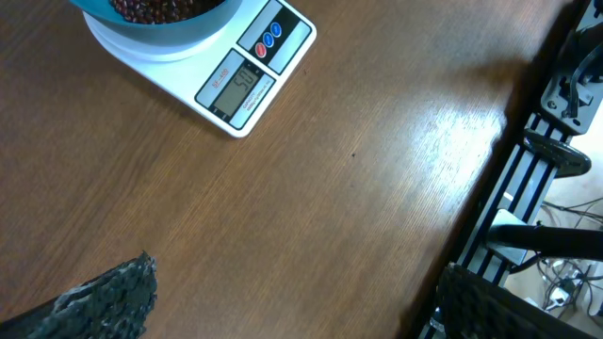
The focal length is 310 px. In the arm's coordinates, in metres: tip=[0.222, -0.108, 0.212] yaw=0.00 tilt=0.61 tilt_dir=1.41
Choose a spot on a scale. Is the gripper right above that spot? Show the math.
Scale: pixel (224, 73)
Spot straight below the gripper: (275, 232)
Gap right in the picture ≈ -0.056 m
Gap up in the picture ≈ 0.159 m
Picture right, in the arm's axes = (cos(yaw), sin(yaw)) = (cos(0.00), sin(0.00)) = (1.000, 0.000)
Picture up, in the arm's axes = (-sin(yaw), cos(yaw)) = (0.000, 1.000)
Move = gap right · picture right + gap up · picture up = -0.056 · (1.000, 0.000) + 0.159 · (0.000, 1.000) = (-0.056, 0.159) m
Target = tip + move = (0.222, -0.108) + (-0.056, 0.159) = (0.166, 0.051) m
Distance to move = √((-0.056)² + 0.159²) = 0.169 m
Lined up (within 0.02 m)? 0.169 ≥ 0.02, so no
